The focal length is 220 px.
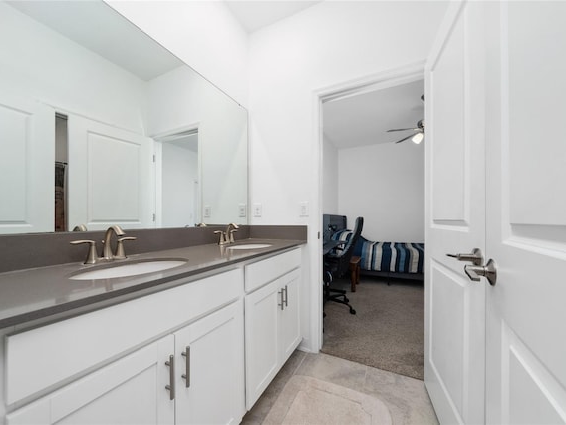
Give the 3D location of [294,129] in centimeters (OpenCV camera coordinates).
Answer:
(10, -68, 182)

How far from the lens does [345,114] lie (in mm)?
3516

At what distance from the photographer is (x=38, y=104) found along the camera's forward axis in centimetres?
88

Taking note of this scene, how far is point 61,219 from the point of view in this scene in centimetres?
94

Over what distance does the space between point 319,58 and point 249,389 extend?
2.22 metres

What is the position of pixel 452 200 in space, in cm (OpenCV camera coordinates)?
(74, -5, 95)

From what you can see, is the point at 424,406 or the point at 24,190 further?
the point at 424,406

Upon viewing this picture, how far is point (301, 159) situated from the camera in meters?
1.78

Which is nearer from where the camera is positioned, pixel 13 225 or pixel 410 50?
pixel 13 225

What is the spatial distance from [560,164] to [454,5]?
3.14 ft

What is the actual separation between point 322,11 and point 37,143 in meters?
2.01

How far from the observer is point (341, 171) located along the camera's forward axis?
5298mm

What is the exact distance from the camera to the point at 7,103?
0.81 m

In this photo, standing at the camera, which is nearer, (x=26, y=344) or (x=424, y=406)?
(x=26, y=344)

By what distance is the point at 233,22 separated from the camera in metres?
1.88

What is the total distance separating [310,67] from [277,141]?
626 millimetres

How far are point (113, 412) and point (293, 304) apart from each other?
44.2 inches

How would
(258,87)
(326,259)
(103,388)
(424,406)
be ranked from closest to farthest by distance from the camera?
(103,388), (424,406), (258,87), (326,259)

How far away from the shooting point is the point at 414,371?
1492 mm

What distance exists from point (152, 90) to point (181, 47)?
16.8 inches

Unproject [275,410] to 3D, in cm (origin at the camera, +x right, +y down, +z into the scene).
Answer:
(-4, 106, 119)

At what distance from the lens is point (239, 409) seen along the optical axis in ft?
3.35

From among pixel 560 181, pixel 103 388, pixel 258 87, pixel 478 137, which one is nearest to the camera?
pixel 560 181
